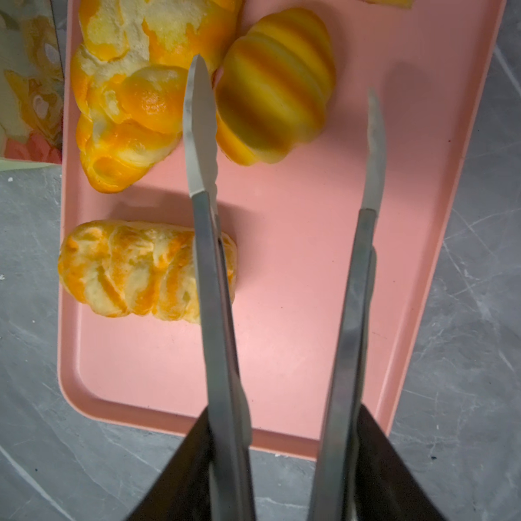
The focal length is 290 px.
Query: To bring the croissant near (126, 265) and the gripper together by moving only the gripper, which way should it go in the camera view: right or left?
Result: left
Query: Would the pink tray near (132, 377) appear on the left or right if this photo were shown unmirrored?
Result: left
